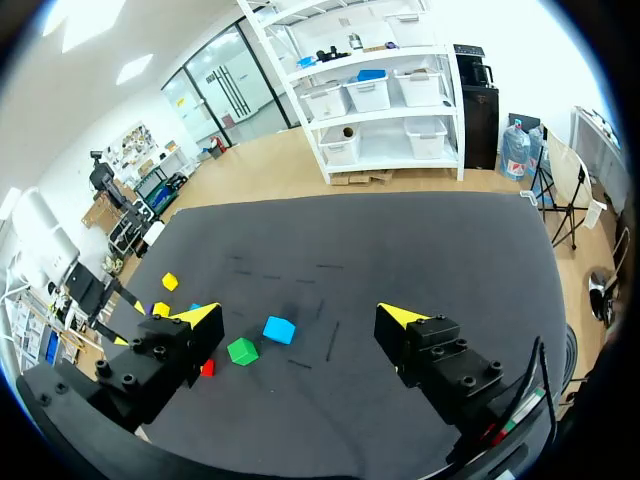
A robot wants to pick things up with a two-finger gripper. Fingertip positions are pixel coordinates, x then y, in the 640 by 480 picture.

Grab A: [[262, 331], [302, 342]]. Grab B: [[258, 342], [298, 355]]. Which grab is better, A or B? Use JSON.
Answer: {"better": "A", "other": "slips"}

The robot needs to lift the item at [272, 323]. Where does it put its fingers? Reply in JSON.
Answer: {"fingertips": [[278, 349], [286, 317]]}

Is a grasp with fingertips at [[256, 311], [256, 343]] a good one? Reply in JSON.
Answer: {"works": false, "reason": "finger_hits_object"}

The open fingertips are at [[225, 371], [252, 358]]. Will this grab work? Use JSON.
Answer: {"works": false, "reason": "finger_hits_object"}

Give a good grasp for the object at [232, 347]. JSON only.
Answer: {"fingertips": [[240, 336], [254, 372]]}

